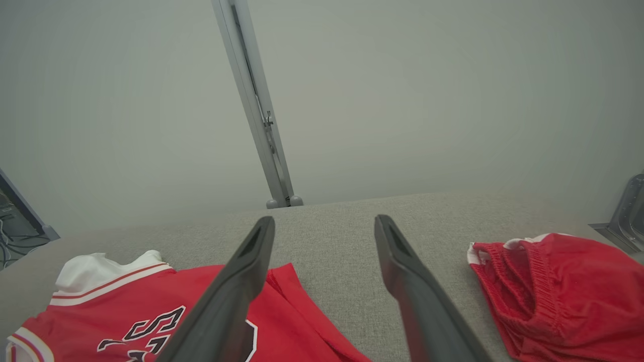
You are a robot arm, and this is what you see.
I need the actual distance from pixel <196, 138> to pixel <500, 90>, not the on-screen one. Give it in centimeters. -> 78.9cm
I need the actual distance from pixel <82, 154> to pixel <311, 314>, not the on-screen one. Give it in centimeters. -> 97.0cm
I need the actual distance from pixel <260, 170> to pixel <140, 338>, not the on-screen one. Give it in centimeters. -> 55.4cm
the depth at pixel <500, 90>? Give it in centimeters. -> 56.5cm
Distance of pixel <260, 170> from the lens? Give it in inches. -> 29.2in
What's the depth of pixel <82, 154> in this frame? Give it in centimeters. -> 77.2cm
